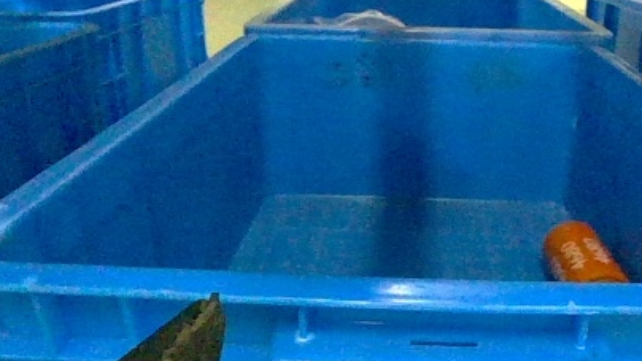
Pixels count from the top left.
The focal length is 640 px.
The left/right gap between the gripper fingers and the orange cap at (576, 253) measures 110 millimetres to the right.
Only counting the approach direction, the orange cap at (576, 253) is forward of the fingertip plane by 287 millimetres.
